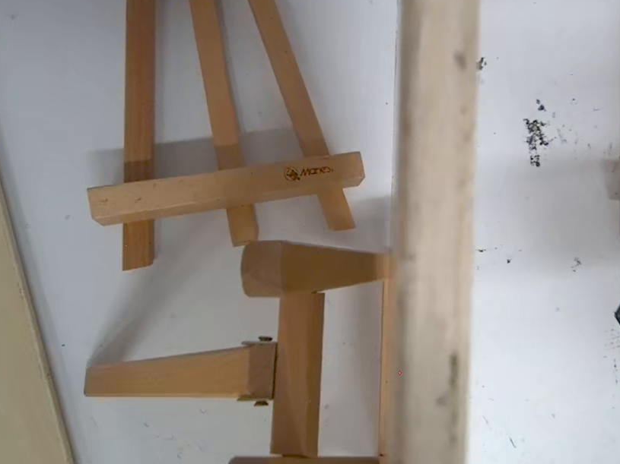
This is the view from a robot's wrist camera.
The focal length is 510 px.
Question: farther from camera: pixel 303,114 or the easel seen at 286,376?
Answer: Pixel 303,114, it's more distant.

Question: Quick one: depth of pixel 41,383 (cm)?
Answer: It's 37.5 centimetres away.

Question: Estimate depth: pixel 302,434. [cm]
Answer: It's roughly 19.9 centimetres from the lens.

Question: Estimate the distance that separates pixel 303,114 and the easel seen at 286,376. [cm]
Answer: Close to 27.1 centimetres.

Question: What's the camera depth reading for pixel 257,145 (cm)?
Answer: Looks like 44.9 centimetres.

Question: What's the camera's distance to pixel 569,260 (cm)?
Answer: About 46.3 centimetres from the camera.

